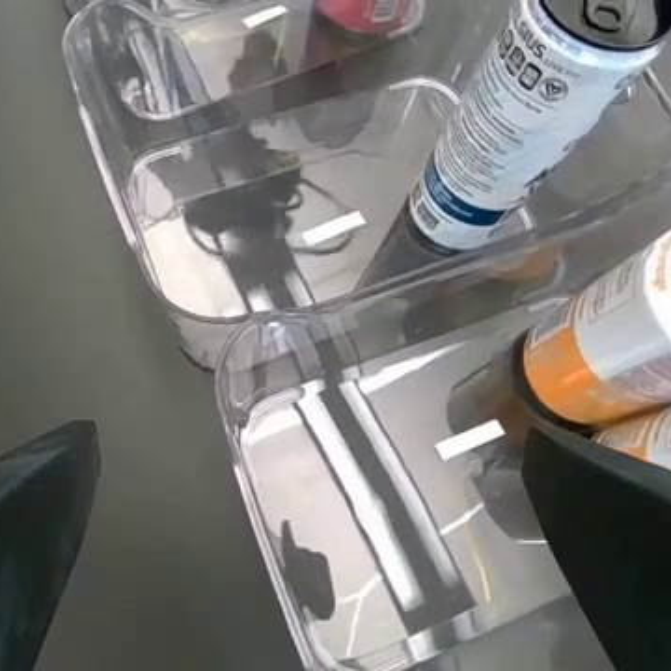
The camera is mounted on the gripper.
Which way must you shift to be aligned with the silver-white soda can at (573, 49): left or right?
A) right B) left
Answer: A) right
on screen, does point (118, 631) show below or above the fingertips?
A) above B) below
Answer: B) below
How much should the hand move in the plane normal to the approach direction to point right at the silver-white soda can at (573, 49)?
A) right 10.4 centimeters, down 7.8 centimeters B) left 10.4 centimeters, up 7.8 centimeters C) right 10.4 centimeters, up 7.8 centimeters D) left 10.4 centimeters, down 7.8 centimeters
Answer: C) right 10.4 centimeters, up 7.8 centimeters
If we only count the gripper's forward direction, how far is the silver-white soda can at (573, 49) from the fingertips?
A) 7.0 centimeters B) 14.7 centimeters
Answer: B) 14.7 centimeters
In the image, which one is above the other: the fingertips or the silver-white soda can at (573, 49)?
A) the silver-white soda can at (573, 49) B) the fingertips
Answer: A) the silver-white soda can at (573, 49)
